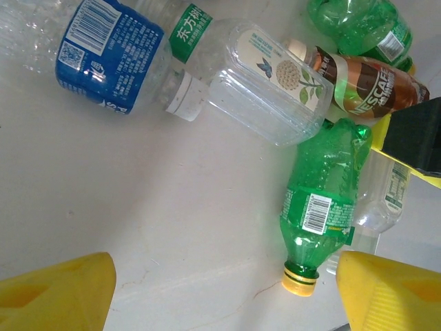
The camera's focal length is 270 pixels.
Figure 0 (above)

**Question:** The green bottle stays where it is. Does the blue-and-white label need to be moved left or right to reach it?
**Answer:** right

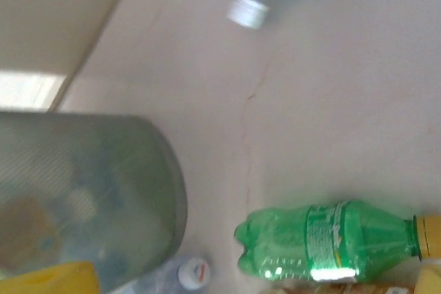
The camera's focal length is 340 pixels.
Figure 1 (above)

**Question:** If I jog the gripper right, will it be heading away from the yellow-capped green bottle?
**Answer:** no

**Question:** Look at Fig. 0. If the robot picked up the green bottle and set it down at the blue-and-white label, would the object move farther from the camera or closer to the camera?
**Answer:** closer

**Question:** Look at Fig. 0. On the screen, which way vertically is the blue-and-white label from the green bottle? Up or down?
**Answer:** up

